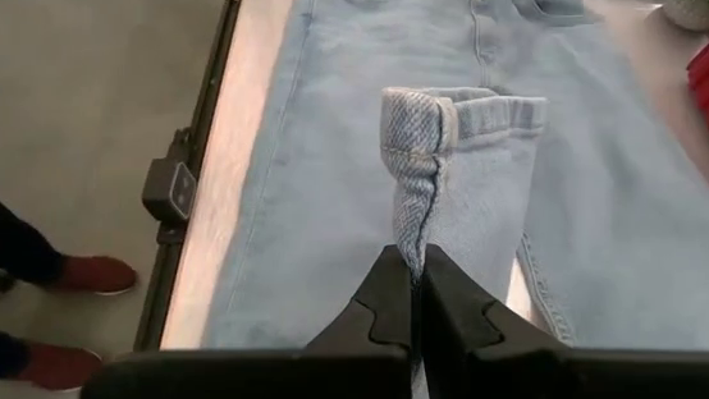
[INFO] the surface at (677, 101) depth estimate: 54.2 cm
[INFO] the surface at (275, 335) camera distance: 36.4 cm
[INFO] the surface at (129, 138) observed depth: 141.9 cm
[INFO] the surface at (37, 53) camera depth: 156.0 cm
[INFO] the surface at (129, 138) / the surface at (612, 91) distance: 142.0 cm
